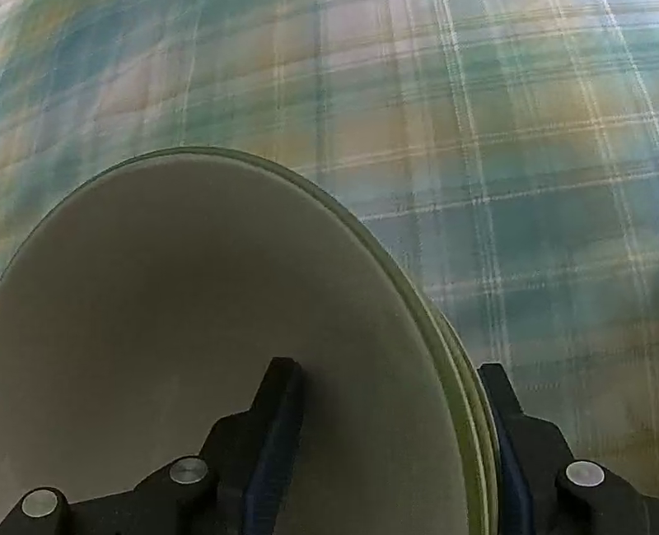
Which is the closer of the two, the plaid tablecloth at <431, 13> or point <24, 198>? Reply in plain English.
The plaid tablecloth at <431, 13> is closest.

I'm checking: point <30, 271> further than 0.06 metres from the camera? Yes or no?
Yes.

Of point <385, 2> and point <67, 151>, which sits deeper in the scene? Reply in plain English.
Point <67, 151> is further.

I want to know how far point <315, 113> is from the camera. Reply in plain English.
About 0.208 metres.

How far is point <94, 534> located from the plaid tablecloth at <431, 13>? Reply in plain English.
Looks like 0.225 metres.

Does point <94, 534> fall at a range of less than 0.03 metres from the camera? Yes or no?
No.

